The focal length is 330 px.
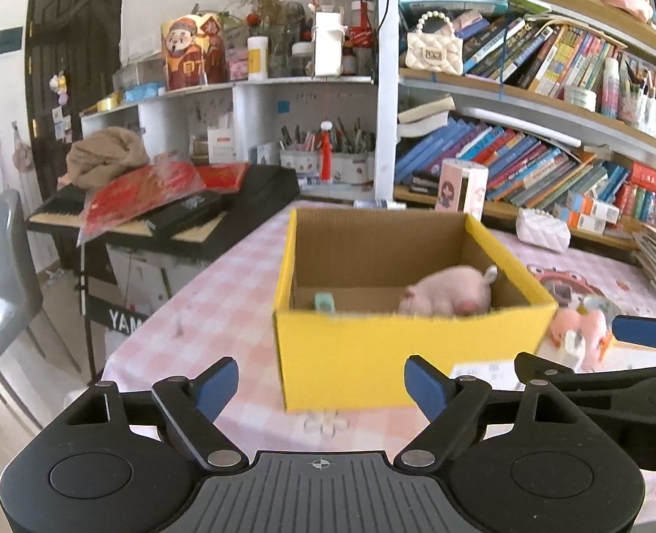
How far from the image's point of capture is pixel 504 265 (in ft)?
1.054

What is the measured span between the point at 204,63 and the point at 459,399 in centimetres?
100.3

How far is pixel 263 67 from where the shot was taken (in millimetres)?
748

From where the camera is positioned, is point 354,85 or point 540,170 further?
point 354,85

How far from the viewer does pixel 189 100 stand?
3.499 feet

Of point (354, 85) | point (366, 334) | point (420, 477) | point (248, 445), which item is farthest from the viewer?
point (354, 85)

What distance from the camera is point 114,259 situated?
1263 mm

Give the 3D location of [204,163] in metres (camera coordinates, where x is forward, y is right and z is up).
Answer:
(0.953, -0.385, 0.328)

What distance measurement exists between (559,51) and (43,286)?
2945 mm

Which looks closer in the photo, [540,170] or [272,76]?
[540,170]

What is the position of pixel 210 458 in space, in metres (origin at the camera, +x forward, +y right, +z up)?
(0.057, -0.024, -0.039)

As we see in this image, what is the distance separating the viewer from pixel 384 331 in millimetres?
234

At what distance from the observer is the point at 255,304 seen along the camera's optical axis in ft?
1.403

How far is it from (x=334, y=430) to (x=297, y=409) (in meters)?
0.040

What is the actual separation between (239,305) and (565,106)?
0.767 m

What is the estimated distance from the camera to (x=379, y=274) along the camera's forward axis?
0.455 metres

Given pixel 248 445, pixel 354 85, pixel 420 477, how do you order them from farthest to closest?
pixel 354 85, pixel 248 445, pixel 420 477

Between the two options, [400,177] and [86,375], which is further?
[86,375]

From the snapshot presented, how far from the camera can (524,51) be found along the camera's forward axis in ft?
1.771

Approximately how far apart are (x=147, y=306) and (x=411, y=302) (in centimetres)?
124.0

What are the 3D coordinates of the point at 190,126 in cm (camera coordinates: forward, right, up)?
(112.0, -52.8, 54.8)

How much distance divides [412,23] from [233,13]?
2.159 ft

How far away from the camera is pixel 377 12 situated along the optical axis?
55.1 cm
